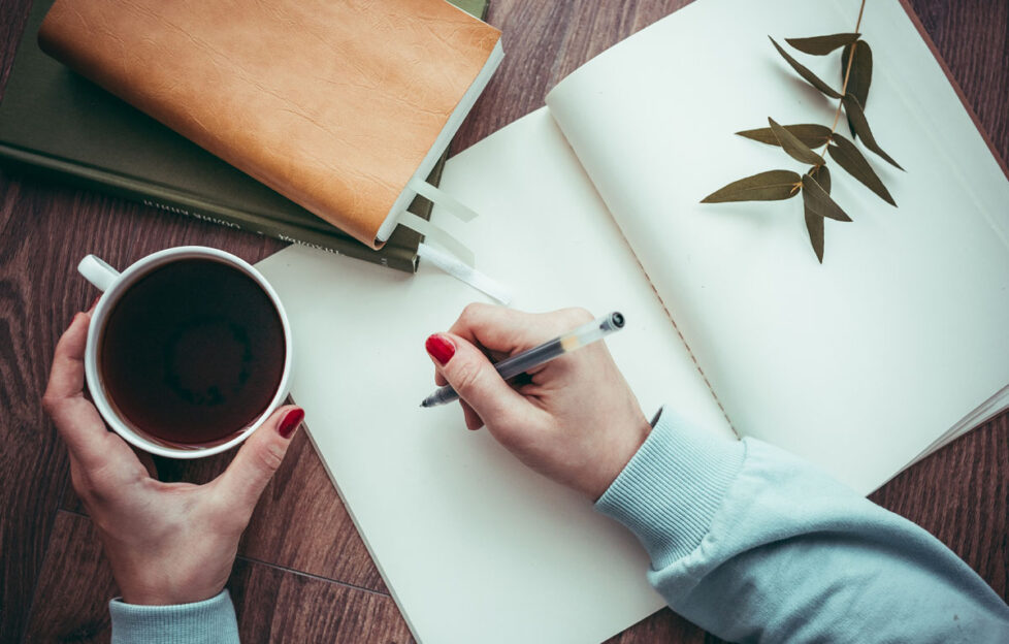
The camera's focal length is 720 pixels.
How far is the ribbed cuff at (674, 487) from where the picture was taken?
0.363 m.
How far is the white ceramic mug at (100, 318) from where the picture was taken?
0.348 m.
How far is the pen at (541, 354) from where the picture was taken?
0.327 m.
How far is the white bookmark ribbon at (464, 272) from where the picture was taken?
0.398 m.
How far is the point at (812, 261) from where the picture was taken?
0.389 m.
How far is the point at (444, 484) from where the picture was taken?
0.395 m.
